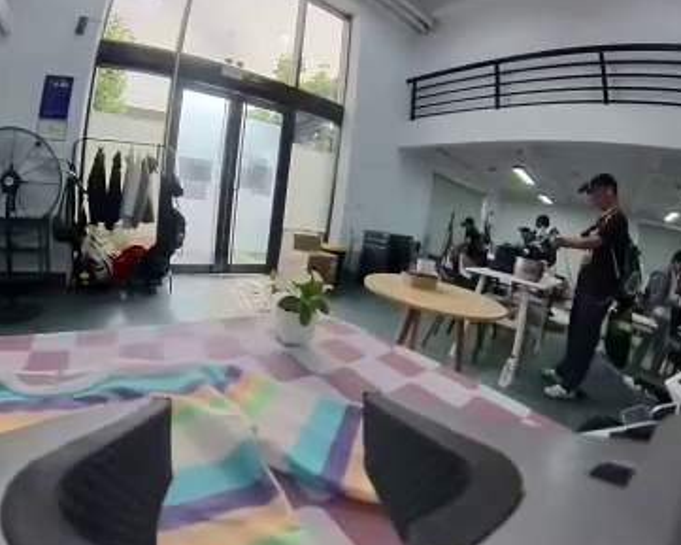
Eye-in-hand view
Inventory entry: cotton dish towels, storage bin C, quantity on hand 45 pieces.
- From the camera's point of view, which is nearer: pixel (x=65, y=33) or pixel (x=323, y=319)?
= pixel (x=323, y=319)
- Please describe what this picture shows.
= The picture shows a bright, high-ceilinged room with glass doors, tables and several people in the background, viewed past two dark gripper fingers over a striped cloth on a checkered surface.
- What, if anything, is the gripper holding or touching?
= The gripper does not appear to be holding anything, although a striped cloth lies between and beyond its open fingers.
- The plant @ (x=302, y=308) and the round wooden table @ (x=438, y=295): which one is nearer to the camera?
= plant
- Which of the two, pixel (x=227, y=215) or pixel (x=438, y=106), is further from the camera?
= pixel (x=438, y=106)
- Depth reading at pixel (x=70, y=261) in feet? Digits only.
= 6.6
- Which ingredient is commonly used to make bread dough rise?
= Yeast
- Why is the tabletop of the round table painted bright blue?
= The round tabletop is not blue; it is a light wood colour.
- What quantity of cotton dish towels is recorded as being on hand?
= 45 pieces
